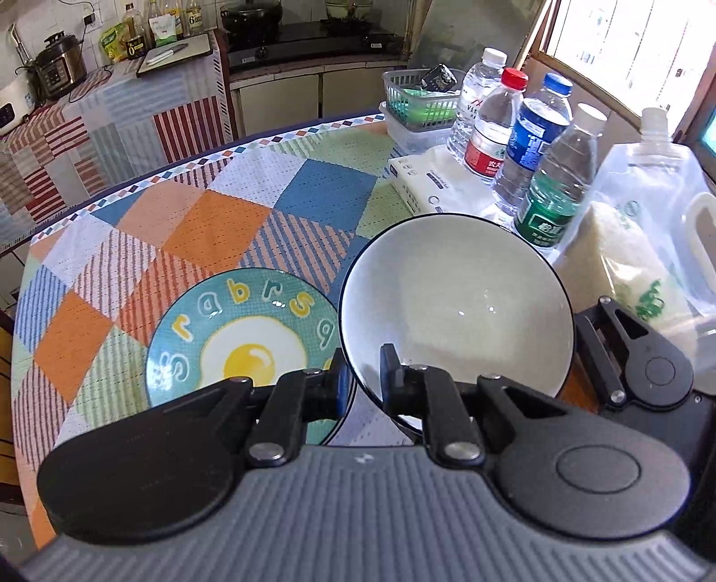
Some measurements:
Point (x=578, y=60) is how far from the camera (centimeters)? Roughly is fine. Format: JSON
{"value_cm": 62}

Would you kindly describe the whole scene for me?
A black and grey gripper reaches over a table with a colourful patchwork-patterned cloth, where a white bowl with a dark rim sits beside a teal plate with a fried egg design. Plastic bottles, a small basket, a white soft pack and a clear pouch are gathered near a bright window. In the background there is a kitchen area with a black stove, a cooker and some condiment bottles.

Determine the additional camera distance of the tissue pack located at (x=430, y=184) over the egg-print plate located at (x=242, y=331). I need it in centimeters. Roughly is fine. Format: JSON
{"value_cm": 9}

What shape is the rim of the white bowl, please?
Round

I need the actual distance from point (x=315, y=283) to the white bowl located at (x=457, y=305), not the on-screen one. I need it in centimeters. Roughly is fine. Format: JSON
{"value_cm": 23}

From the camera, how far is point (x=167, y=265) (centimeters)? Roughly is fine. Format: JSON
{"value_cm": 38}

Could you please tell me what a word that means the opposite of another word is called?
It is called an antonym.

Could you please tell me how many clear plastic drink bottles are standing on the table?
Four bottles

